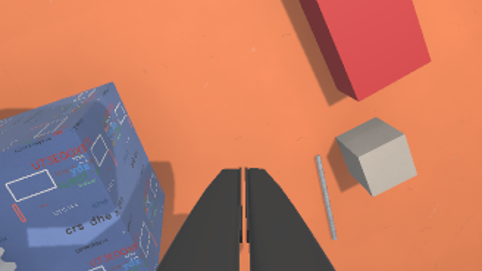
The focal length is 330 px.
Q: How far does the hand need to go straight ahead to be even with the block located at 376,155? (Unit: meters) No need to be exact. Answer in a sentence.
A: The remaining forward travel before the fingers are even with the block located at 376,155 is 0.08 meters.
Q: Test item: indicate whether the box located at 34,205 is located left or right of the gripper. Answer in a sentence.
A: To center on the box located at 34,205, the arm must translate left.
Q: What depth does the camera see the driver bit located at 326,196 at? (Unit: meters) No need to be exact. Answer in a sentence.
A: The camera is separated from the driver bit located at 326,196 by 0.25 meters.
Q: Should the end effector go left or right so it's aligned with the driver bit located at 326,196? Answer in a sentence.
A: To reach the driver bit located at 326,196, the hand has to go right.
